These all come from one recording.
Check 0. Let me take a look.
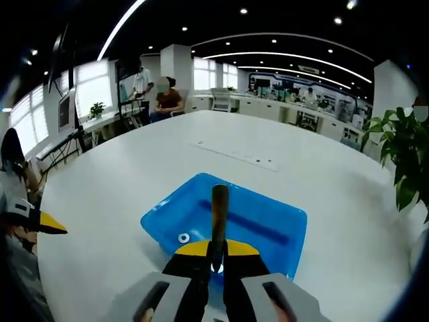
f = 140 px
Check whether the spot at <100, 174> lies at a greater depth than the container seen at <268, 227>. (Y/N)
Y
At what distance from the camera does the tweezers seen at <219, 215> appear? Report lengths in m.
0.083
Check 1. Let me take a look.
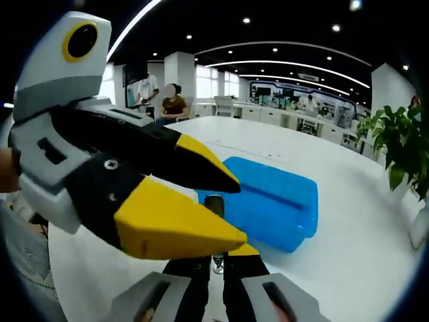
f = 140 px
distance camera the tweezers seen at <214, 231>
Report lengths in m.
0.045
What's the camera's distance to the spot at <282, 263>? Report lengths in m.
0.135
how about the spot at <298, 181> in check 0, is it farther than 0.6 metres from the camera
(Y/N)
N
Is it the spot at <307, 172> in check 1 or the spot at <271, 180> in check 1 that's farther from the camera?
spot at <307, 172> in check 1
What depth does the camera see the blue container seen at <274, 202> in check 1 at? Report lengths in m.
0.233
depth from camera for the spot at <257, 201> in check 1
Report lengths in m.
0.237
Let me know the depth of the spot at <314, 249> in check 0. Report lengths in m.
0.152
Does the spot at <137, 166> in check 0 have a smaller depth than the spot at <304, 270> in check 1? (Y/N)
N
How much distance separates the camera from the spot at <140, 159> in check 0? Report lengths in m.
0.381
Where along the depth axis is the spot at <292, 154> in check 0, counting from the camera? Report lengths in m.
0.409
